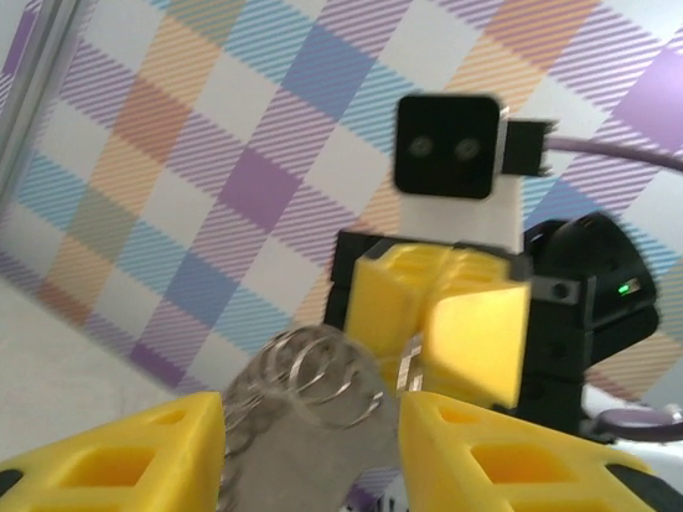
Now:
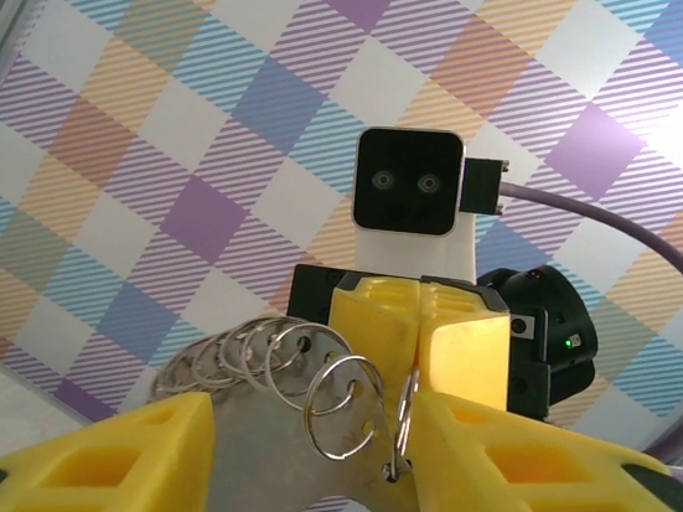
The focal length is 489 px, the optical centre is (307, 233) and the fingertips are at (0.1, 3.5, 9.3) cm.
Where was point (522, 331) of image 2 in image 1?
[565, 296]
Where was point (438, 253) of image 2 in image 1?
[479, 216]
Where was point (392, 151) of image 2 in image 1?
[429, 118]
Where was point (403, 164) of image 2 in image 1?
[440, 130]
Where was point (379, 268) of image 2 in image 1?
[421, 233]
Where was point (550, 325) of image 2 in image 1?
[601, 277]
